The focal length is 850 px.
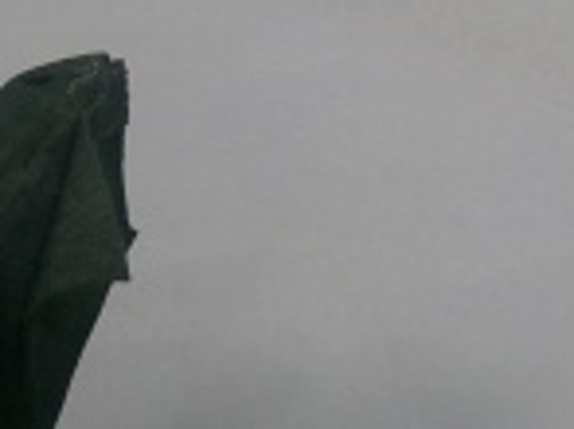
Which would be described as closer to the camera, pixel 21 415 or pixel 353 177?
pixel 21 415

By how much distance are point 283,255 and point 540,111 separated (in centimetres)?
8.6

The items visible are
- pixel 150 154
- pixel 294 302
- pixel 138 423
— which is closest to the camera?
pixel 138 423

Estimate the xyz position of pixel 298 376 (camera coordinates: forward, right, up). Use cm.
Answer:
(15.8, 0.2, -3.0)

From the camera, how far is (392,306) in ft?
0.56

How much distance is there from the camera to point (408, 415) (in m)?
0.15

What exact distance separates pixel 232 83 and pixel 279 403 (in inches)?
3.47

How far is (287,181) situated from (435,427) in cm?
6.5

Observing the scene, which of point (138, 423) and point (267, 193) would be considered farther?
point (267, 193)

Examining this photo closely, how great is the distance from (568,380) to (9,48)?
0.15 metres

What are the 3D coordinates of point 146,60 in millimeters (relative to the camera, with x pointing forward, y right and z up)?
(213, -35, 39)

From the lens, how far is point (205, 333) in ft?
0.53

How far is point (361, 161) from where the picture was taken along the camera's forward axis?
198 mm

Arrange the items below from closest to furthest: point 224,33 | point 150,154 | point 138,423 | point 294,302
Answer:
point 138,423 → point 294,302 → point 150,154 → point 224,33

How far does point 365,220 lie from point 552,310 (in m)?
0.04

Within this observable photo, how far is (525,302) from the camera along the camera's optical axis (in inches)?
6.91

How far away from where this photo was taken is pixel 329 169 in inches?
7.69

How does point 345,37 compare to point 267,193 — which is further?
point 345,37

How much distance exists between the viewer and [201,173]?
0.621ft

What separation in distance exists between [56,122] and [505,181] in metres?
0.13

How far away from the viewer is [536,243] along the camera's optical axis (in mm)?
187

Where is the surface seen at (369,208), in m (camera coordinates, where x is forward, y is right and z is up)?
(0.188, 0.018, 0.001)

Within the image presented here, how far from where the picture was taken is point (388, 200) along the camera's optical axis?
7.49 inches
